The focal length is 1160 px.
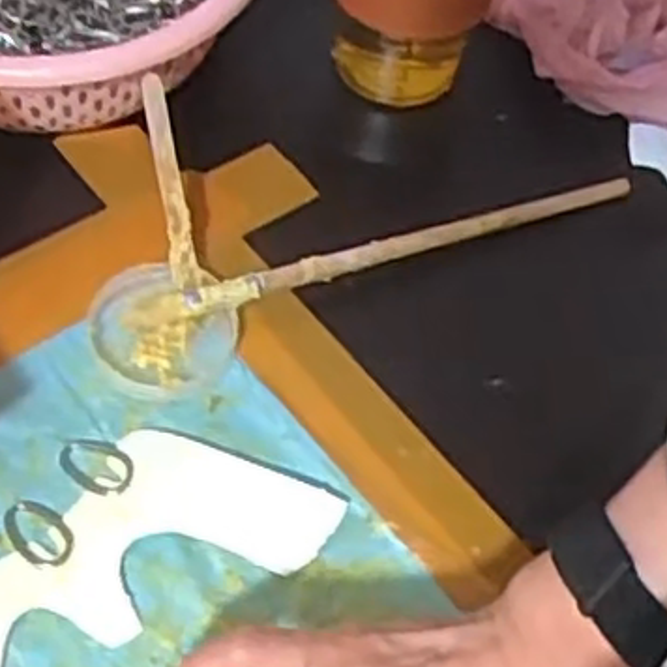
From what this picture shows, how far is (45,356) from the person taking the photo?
50.5 centimetres

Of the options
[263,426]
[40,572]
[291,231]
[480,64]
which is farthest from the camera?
[480,64]

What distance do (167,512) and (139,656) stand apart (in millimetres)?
57

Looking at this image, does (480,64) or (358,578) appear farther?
(480,64)

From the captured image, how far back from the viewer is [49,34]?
0.566 meters

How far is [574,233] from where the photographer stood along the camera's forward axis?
23.06 inches

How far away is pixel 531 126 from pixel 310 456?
228 mm

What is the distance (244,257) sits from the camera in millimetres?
546

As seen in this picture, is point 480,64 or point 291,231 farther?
point 480,64

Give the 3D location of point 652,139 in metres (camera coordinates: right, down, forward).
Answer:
(0.157, -0.096, 0.575)

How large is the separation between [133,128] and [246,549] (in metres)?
0.219

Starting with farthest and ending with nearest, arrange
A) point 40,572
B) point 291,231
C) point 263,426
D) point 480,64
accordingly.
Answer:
point 480,64 → point 291,231 → point 263,426 → point 40,572

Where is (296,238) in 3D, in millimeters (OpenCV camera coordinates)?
(-18, -46, 562)

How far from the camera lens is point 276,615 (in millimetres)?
459

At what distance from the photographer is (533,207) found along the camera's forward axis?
57.3 cm

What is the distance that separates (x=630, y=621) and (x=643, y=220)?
278 millimetres

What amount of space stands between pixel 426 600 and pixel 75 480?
0.150 metres

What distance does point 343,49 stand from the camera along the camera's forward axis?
618 millimetres

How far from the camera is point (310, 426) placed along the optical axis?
1.663 feet

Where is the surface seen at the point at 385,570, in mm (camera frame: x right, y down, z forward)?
(20, 95, 474)

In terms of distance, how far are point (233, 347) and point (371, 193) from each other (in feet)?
0.378

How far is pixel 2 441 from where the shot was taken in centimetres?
48.6
